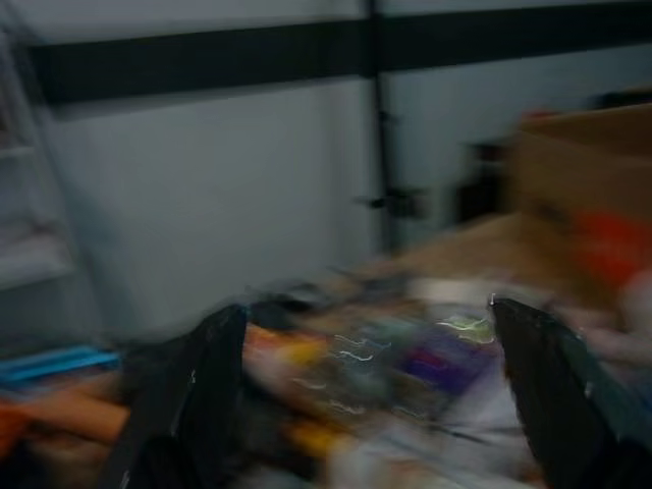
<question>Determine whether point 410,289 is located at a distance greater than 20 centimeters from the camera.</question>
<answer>Yes.</answer>
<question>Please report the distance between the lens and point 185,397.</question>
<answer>About 7.0 centimeters.</answer>
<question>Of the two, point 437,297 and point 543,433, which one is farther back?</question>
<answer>That's point 437,297.</answer>
